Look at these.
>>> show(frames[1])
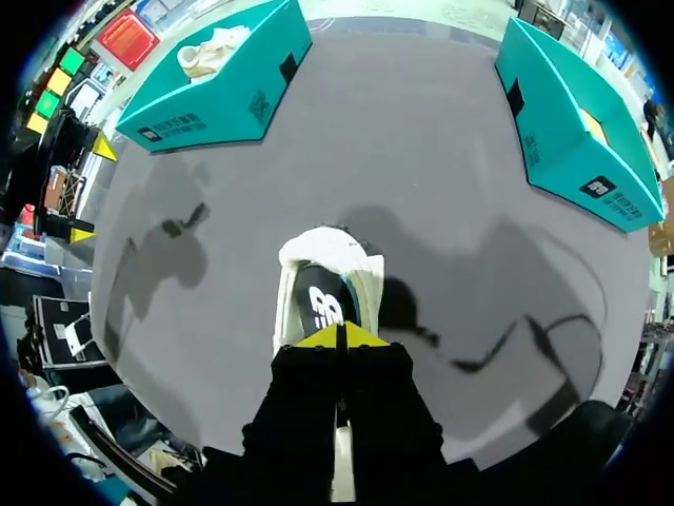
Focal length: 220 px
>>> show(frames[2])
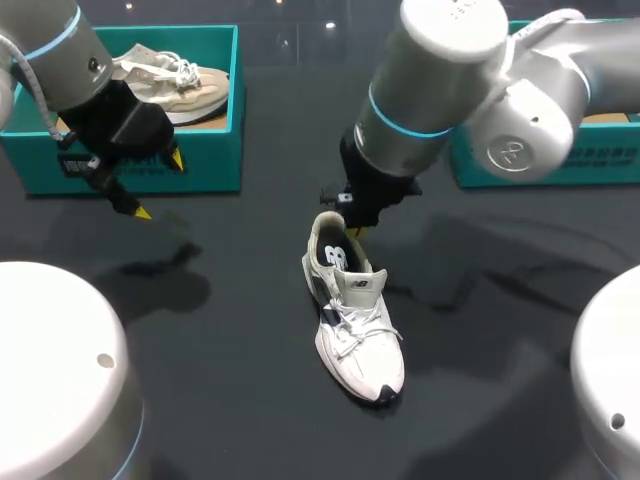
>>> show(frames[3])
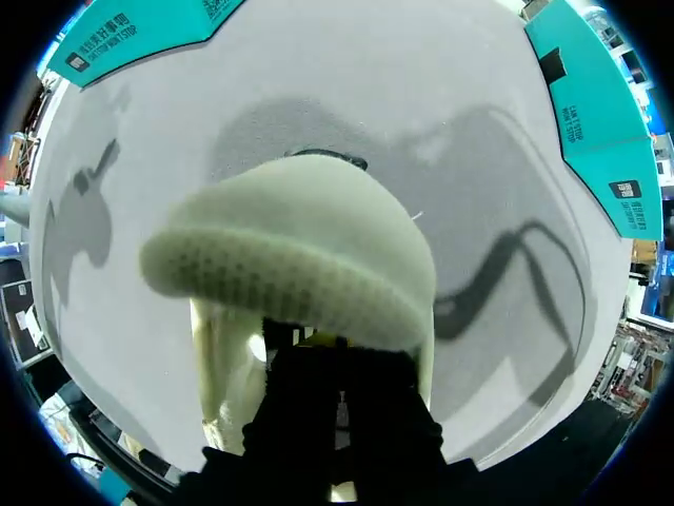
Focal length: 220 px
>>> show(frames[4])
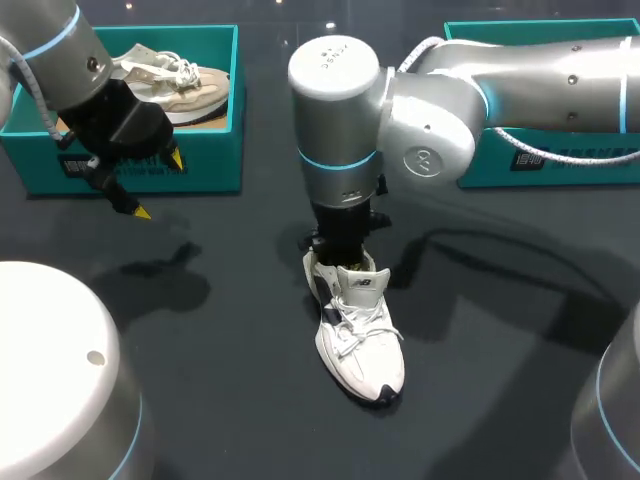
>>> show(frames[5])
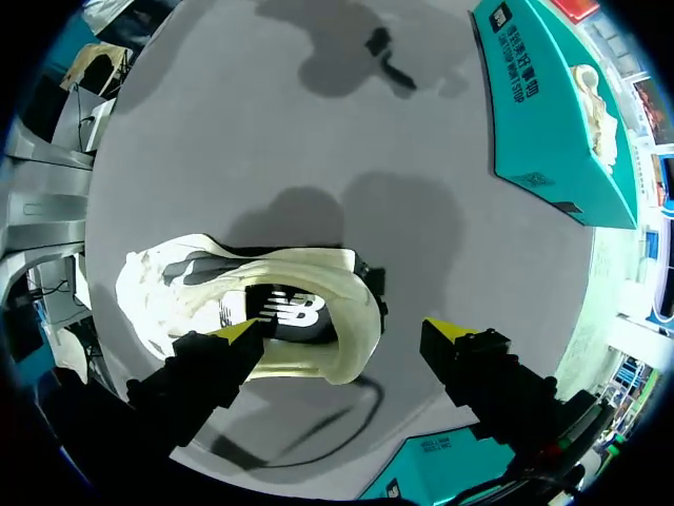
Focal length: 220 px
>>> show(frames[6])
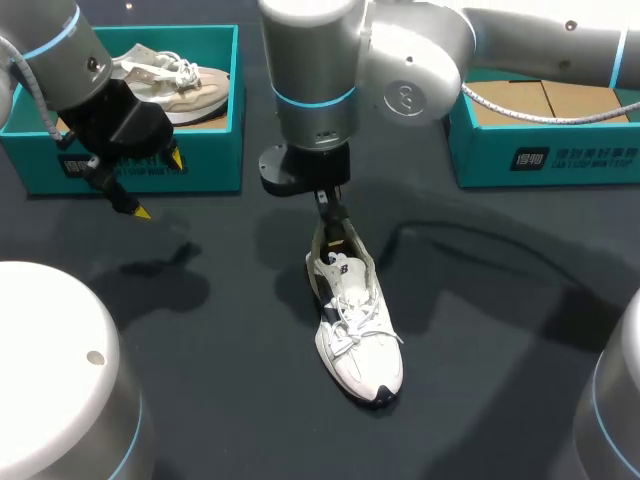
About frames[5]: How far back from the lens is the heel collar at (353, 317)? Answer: Close to 12.3 centimetres.
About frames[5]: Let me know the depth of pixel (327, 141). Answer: It's 20.5 centimetres away.
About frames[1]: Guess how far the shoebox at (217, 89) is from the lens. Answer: 18.8 centimetres.
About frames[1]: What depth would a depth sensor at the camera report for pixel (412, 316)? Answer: I'd estimate 22.7 centimetres.
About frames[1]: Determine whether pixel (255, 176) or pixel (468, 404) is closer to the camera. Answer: The nearer one is pixel (468, 404).
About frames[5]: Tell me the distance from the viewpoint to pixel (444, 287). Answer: I'd say 22.1 centimetres.
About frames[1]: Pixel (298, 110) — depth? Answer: Looks like 30.3 centimetres.
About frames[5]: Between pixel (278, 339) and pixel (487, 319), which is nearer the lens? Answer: pixel (278, 339)
